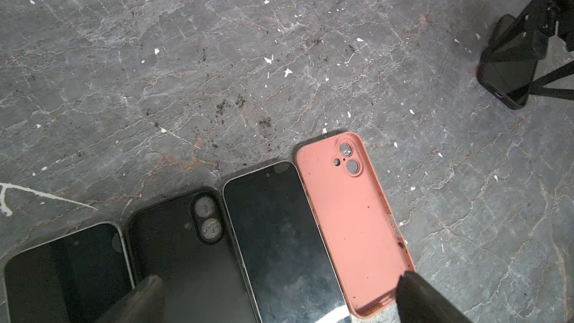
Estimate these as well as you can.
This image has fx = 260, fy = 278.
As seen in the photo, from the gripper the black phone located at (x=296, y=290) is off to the right.
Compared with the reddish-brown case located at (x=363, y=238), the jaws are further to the left in the image.
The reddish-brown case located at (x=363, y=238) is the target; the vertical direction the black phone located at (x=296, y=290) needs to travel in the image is up.
